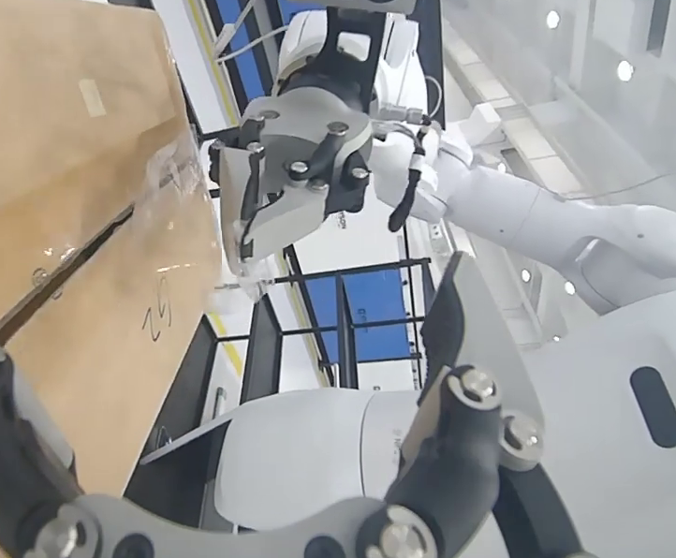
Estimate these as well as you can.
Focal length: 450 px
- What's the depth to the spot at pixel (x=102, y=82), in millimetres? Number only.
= 227
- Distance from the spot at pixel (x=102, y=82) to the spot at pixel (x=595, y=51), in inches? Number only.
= 224.4
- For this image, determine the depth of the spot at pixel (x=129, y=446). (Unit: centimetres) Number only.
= 22.9
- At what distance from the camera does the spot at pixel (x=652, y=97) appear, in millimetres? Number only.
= 4479
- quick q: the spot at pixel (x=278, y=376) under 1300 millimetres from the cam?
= no
